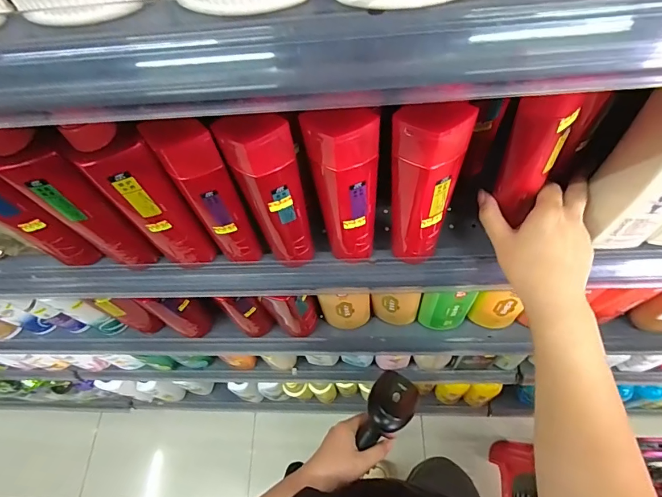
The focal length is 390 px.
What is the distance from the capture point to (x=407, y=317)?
71.8 centimetres

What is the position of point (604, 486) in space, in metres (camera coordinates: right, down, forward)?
(0.215, 0.187, 0.312)

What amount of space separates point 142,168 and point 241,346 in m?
0.576

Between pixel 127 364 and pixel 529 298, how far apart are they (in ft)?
3.450

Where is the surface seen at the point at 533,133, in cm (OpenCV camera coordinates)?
(18.2, -10.3, 35.5)

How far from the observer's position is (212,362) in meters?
1.094

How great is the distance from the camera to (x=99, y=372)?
1.105 metres

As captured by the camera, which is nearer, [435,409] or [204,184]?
[204,184]

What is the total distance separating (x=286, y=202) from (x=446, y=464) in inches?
32.38

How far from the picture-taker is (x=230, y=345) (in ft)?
2.719

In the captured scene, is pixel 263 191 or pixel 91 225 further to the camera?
pixel 91 225

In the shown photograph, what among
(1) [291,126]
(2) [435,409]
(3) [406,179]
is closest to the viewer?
(1) [291,126]

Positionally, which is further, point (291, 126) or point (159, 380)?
point (159, 380)

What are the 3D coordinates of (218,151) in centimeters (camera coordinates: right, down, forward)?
(-9.0, -7.8, 31.5)

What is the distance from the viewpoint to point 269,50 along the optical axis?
0.678ft

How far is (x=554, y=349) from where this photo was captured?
33.9cm

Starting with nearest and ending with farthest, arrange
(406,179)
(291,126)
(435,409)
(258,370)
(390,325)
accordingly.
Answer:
(291,126) < (406,179) < (390,325) < (258,370) < (435,409)

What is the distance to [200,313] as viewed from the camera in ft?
2.365

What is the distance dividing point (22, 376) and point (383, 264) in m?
1.195

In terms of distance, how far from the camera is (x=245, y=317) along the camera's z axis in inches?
26.26

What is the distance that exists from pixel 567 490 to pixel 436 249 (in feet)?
0.792

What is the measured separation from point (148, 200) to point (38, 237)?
0.165 meters

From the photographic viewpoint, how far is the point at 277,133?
295 mm
